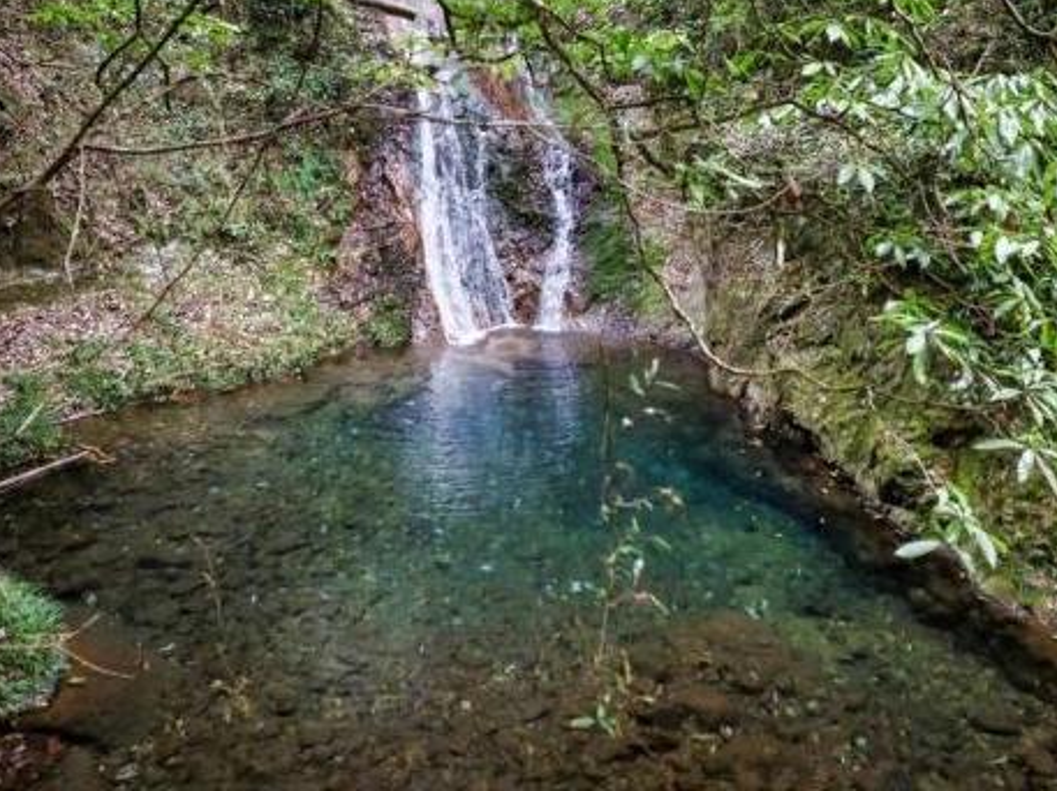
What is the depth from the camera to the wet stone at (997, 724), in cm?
476.2
